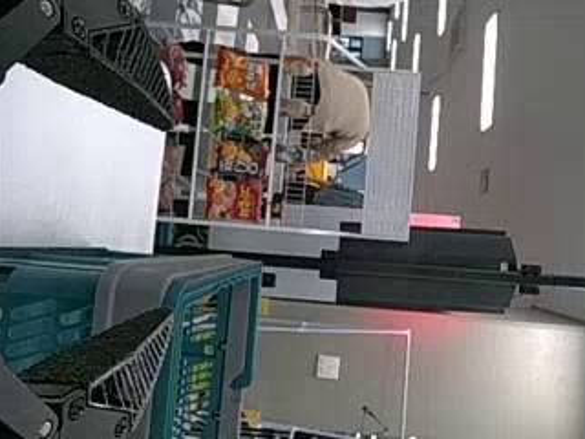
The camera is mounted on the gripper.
Depth to pixel [145, 308], please. Measure in meters. Number only. 0.28
Which of these two is further from the camera: pixel [386, 17], pixel [298, 99]? pixel [386, 17]
In this image, is pixel [4, 330] over 0.2m away from the camera? Reply YES or NO. YES
is the camera less than 10m away from pixel [399, 41]
Reply YES or NO. YES
How far does pixel [37, 134] lie from the point of view of this shot in meters? Number only. 0.47
